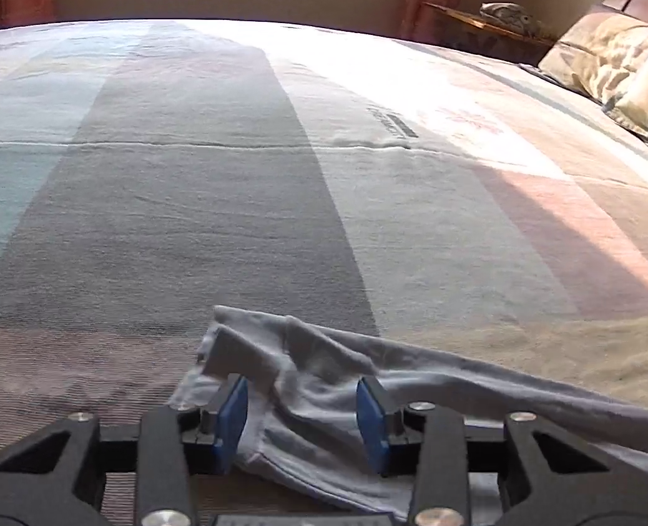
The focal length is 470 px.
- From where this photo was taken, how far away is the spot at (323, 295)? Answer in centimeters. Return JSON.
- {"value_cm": 28.2}
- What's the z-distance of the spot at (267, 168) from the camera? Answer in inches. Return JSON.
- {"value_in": 15.6}
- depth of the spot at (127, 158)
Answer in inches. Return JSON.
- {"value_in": 14.8}
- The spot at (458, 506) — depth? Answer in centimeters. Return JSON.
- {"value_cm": 6.3}
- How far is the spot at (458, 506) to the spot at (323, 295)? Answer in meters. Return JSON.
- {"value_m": 0.221}
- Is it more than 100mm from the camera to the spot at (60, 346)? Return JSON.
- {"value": true}
